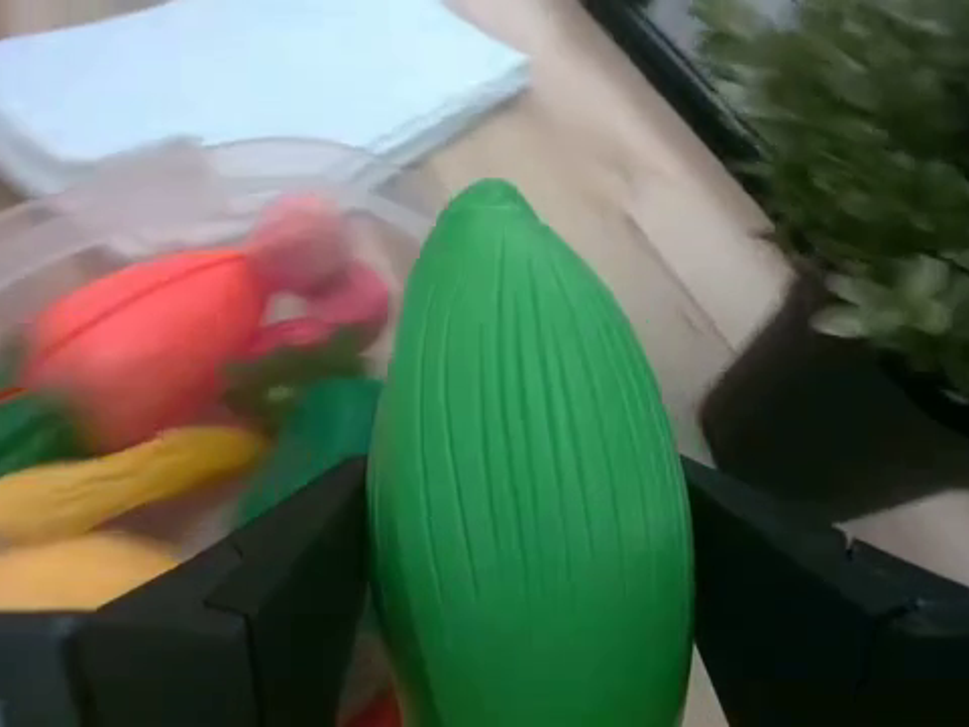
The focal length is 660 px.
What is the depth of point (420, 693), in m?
0.08
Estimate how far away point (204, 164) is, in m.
0.20
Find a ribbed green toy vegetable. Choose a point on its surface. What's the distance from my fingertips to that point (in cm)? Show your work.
Where the fingertips would meet: pixel (516, 482), depth ≈ 10.9 cm
Ribbed green toy vegetable: pixel (525, 485), depth ≈ 7.7 cm
Forward = object depth - fingertip depth = 7.7 - 10.9 = -3.2 cm
Right of the fingertips ≈ -0.2 cm
Down from the fingertips ≈ -0.5 cm
Distance = √(forward² + right² + down²) = √((-3.2)² + (-0.2)² + (-0.5)²) = 3.2 cm
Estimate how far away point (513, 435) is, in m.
0.08
